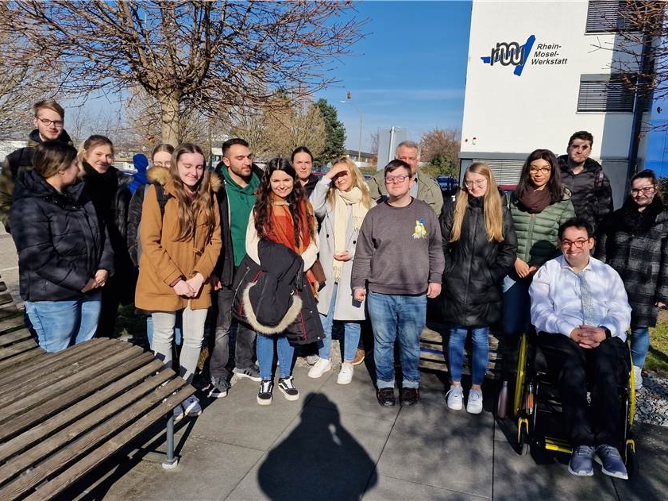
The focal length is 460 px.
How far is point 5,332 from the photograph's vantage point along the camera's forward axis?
2955 millimetres

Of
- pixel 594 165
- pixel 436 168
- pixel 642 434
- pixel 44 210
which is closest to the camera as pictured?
pixel 44 210

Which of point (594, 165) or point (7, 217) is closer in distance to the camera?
point (7, 217)

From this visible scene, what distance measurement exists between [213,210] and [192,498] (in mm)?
1996

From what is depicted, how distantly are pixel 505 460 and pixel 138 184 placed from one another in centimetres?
378

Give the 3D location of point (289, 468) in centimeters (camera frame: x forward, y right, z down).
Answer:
(308, -30, 145)

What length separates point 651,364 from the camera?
5.14 metres

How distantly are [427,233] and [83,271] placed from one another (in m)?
2.59

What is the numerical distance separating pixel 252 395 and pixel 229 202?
1702mm

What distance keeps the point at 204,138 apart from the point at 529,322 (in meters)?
24.1

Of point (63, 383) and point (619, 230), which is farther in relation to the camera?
point (619, 230)

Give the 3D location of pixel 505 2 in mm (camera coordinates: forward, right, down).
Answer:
(12864, 4761, -6880)

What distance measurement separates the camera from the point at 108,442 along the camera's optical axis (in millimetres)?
2372

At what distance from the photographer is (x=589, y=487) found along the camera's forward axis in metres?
2.98

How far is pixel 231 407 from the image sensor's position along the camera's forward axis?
3863mm

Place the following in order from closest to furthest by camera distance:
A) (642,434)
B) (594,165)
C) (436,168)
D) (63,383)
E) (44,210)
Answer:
(63,383)
(44,210)
(642,434)
(594,165)
(436,168)

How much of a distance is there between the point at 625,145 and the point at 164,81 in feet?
38.9

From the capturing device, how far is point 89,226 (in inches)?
129

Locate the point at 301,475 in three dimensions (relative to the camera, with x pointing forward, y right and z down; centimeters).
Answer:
(302, -21, 146)

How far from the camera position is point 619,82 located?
18.9 ft

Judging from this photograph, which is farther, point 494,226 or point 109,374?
point 494,226

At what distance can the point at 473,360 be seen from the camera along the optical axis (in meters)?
4.00

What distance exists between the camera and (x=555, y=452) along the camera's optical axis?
334cm
